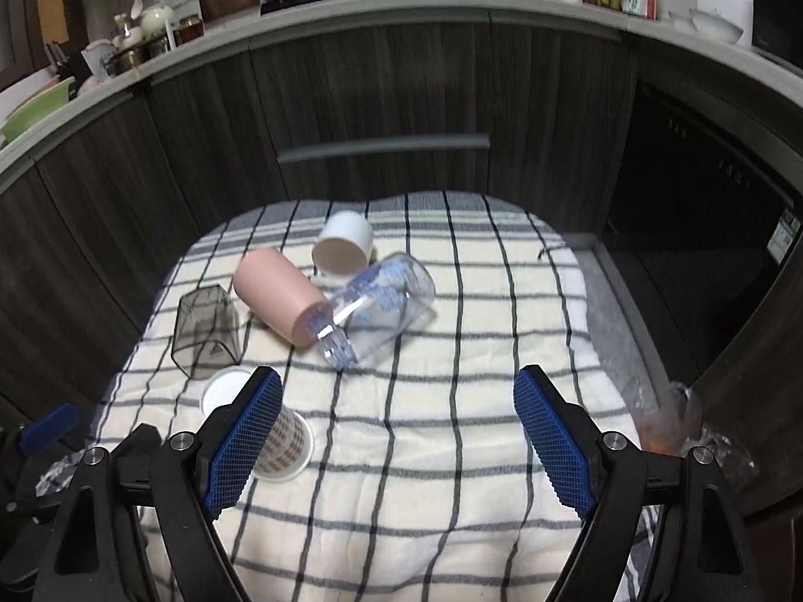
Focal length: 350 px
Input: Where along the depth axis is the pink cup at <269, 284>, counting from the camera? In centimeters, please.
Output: 34.1 centimeters
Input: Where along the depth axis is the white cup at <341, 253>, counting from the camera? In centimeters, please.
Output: 39.5 centimeters
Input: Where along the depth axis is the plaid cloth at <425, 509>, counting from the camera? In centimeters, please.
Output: 22.8 centimeters
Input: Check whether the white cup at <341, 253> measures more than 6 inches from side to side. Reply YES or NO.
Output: NO
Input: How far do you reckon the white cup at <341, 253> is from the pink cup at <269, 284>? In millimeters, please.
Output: 93 millimeters
